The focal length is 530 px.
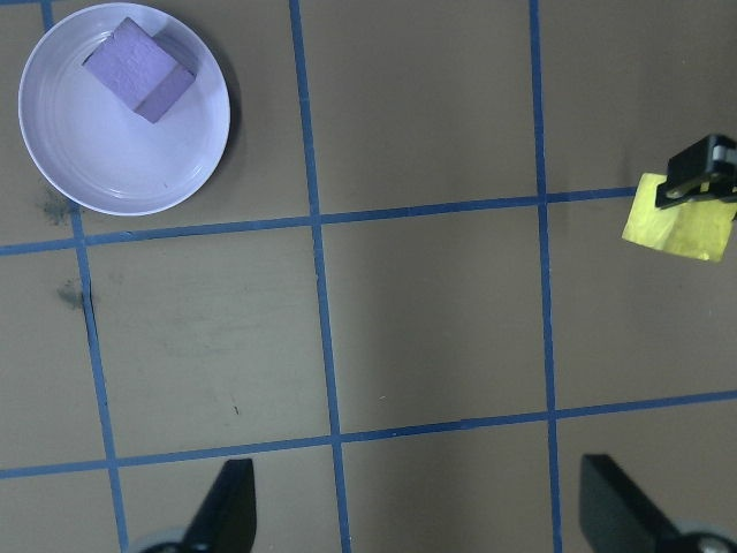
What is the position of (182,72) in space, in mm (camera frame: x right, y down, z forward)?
(-179, -187, 493)

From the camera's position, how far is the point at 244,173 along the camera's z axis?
1.784ft

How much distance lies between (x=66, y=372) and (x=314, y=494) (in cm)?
29.3

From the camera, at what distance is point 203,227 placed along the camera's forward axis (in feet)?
1.793

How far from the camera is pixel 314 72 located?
537mm

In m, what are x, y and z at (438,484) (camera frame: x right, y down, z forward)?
(0.070, 0.234, 0.589)

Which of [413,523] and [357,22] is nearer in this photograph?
[357,22]

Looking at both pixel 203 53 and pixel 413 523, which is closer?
pixel 203 53

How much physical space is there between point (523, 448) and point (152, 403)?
1.326 ft

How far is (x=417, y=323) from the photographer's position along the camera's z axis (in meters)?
0.569

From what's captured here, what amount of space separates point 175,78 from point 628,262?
19.48 inches

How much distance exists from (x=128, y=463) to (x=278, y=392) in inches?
6.97

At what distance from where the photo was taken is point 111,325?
55.1 centimetres

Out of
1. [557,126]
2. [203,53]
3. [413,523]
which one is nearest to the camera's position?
[203,53]

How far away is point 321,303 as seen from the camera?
1.842 ft

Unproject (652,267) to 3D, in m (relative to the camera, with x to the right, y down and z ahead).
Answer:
(0.301, -0.006, 0.577)

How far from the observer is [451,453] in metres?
0.586

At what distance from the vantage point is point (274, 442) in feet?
1.883

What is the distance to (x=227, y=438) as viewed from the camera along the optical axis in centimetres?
57.0

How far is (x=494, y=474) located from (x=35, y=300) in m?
0.522

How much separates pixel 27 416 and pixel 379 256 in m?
0.406

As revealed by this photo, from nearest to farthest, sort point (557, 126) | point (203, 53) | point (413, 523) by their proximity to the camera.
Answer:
point (203, 53) → point (557, 126) → point (413, 523)

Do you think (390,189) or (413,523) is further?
(413,523)
